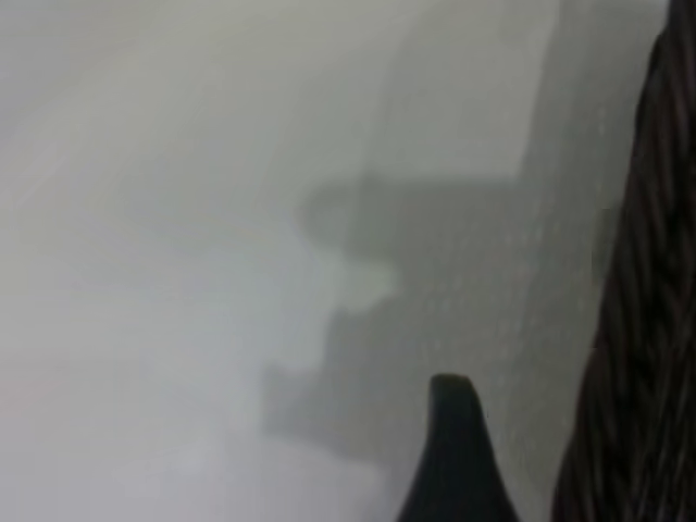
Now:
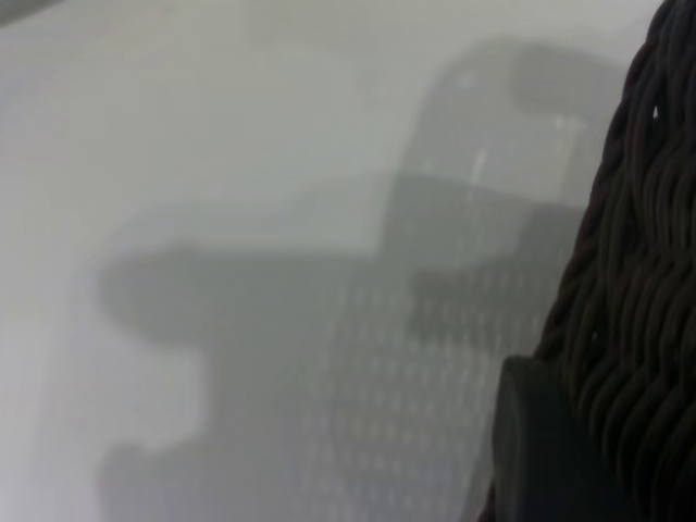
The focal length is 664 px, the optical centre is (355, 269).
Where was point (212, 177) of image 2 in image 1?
[324, 48]
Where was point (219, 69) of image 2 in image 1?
out of view
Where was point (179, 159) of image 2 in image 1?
[297, 30]
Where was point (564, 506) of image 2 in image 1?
on the gripper
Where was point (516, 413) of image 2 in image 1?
on the gripper
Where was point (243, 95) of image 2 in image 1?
out of view
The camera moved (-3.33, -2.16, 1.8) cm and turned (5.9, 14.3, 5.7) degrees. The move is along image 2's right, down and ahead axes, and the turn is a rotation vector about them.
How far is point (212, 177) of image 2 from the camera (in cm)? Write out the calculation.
Match in image 1: (324, 48)
Lens distortion: small
With the camera's turn undone = (324, 48) rotated by (-5.9, -14.3, -5.7) degrees = (137, 126)
Shift in x = 137 - 212 = -75 px
Pixels from centre = 137 - 355 = -218 px
Depth = (focal length × move right - pixels from centre × move ahead) / shift = (664 × (-3.33) - (-218) × 1.8) / (-75) = (-2211.12 - (-392.4)) / (-75) = -1818.72 / (-75) = 24.2 cm
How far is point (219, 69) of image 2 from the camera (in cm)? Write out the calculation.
Match in image 1: out of view, so can't triangulate
Depth by eye ≈ 24.2 cm
